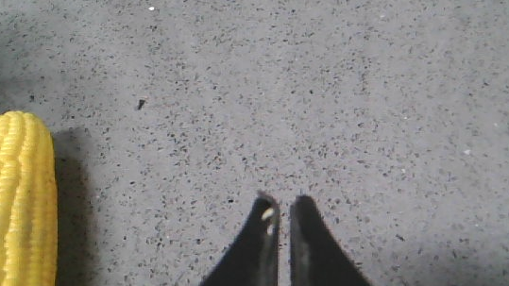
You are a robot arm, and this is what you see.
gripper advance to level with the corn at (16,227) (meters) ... 0.08
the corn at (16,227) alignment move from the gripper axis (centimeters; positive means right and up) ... [-12, -5]
